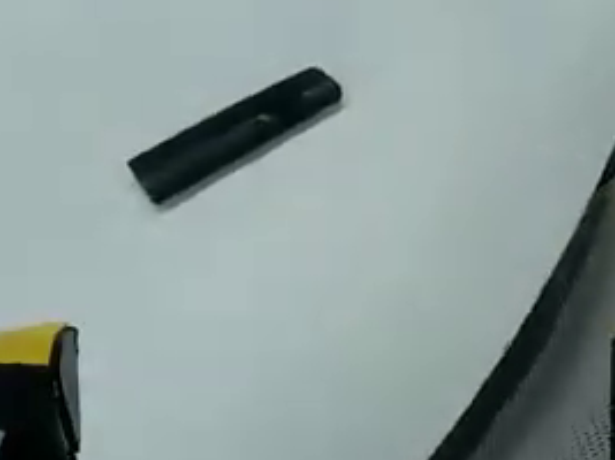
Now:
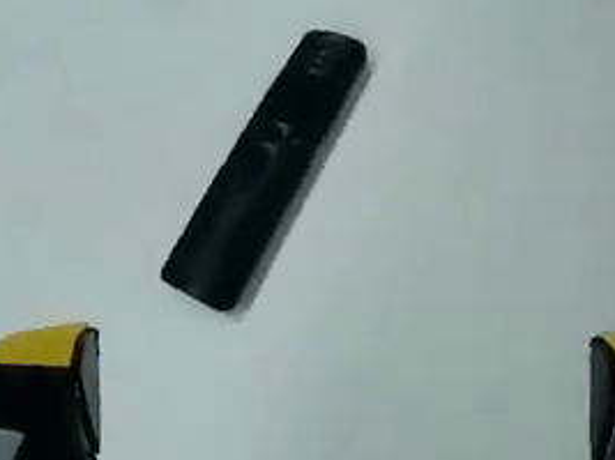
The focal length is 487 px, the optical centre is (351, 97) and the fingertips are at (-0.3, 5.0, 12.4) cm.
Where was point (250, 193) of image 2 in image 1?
[215, 140]
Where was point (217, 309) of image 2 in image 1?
[153, 201]
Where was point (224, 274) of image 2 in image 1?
[169, 184]
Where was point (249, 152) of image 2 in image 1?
[229, 118]
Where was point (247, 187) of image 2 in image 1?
[215, 136]
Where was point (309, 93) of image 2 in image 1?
[292, 103]
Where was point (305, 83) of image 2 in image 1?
[292, 96]
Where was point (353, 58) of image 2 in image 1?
[331, 95]
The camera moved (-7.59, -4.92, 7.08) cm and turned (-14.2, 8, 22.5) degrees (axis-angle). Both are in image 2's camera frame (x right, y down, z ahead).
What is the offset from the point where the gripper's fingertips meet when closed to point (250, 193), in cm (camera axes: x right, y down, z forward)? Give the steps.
In image 1: (215, 140)
Lens distortion: small
Corrected for the turn = (215, 140) rotated by (14.2, -8, -22.5) degrees = (145, 86)
Disparity in y = 86 − 193 = -107 px
Pixels from centre = 86 − 97 = -11 px
Depth = (focal length × move down − pixels from centre × move ahead) ÷ disparity = (487 × (-4.92) − (-11) × 7.08) ÷ (-107) = (-2396.04 − (-77.88)) ÷ (-107) = -2318.16 ÷ (-107) = 21.7 cm
Right of the camera ≈ -4.6 cm
Down from the camera ≈ 4.4 cm
From the fingertips = (right, down, depth) − fingertips = (-4.6, 4.4, 21.7) − (-0.3, 5.0, 12.4) = (-4.3, -0.6, 9.3) cm
Between the fingers? no
